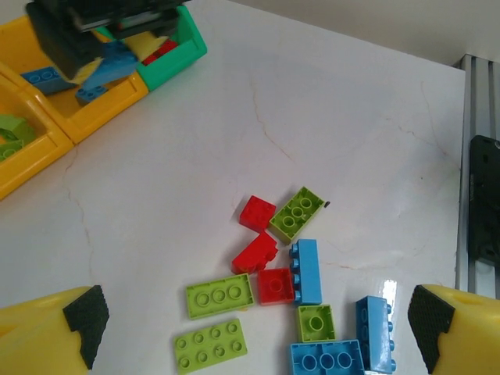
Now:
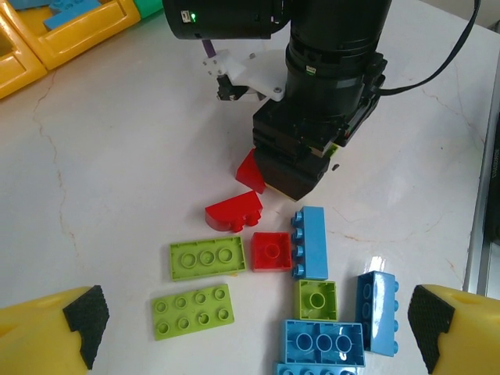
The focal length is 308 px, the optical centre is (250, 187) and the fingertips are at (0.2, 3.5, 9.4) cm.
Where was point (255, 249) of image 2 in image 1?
[261, 285]
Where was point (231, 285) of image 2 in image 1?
[242, 319]
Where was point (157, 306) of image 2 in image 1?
[178, 343]
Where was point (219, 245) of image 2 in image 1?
[228, 284]
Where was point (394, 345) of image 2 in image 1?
[391, 363]
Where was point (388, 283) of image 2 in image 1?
[381, 306]
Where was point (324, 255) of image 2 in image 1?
[318, 281]
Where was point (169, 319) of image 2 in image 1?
[190, 354]
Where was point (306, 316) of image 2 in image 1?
[308, 339]
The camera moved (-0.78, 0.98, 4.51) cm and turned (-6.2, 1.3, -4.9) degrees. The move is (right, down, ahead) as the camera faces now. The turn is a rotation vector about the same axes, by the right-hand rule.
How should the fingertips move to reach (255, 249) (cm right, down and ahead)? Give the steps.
Match in image 1: (261, 285)
Lens distortion: small
Corrected for the turn = (261, 285) rotated by (6.2, -1.3, 4.9) degrees = (247, 250)
Disparity in x = 247 - 255 = -8 px, too small to triangulate
Depth by eye: about 26.3 cm
Right of the camera = (x - centre x) * depth / focal length = (255 - 250) * 26.3 / 308 = 0.4 cm
Down from the camera = (y - centre y) * depth / focal length = (249 - 187) * 26.3 / 308 = 5.3 cm
From the fingertips = (right, down, depth) - fingertips = (0.4, 5.3, 26.3) - (0.2, 3.5, 9.4) = (0.2, 1.8, 16.9) cm
If I closed now, would that point be between the fingertips? no
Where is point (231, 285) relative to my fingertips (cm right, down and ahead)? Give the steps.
Match in image 1: (242, 319)
Lens distortion: small
Corrected for the turn = (242, 319) rotated by (6.2, -1.3, 4.9) degrees = (226, 280)
Disparity in x = 226 - 231 = -5 px, too small to triangulate
Depth by eye: about 27.0 cm
Right of the camera = (x - centre x) * depth / focal length = (231 - 250) * 27.0 / 308 = -1.7 cm
Down from the camera = (y - centre y) * depth / focal length = (285 - 187) * 27.0 / 308 = 8.6 cm
From the fingertips = (right, down, depth) - fingertips = (-1.7, 8.6, 27.0) - (0.2, 3.5, 9.4) = (-1.9, 5.1, 17.6) cm
If I closed now, would that point be between the fingertips? no
